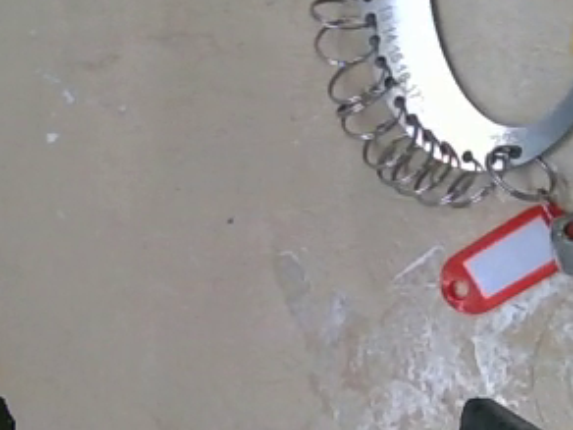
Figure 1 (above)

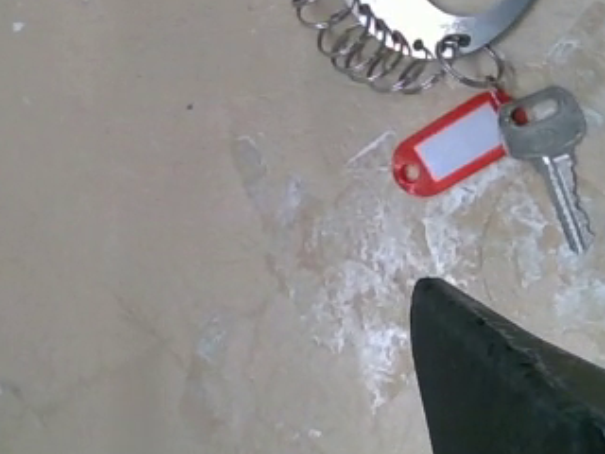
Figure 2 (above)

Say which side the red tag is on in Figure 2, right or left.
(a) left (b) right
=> b
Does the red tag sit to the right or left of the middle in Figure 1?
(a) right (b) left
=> a
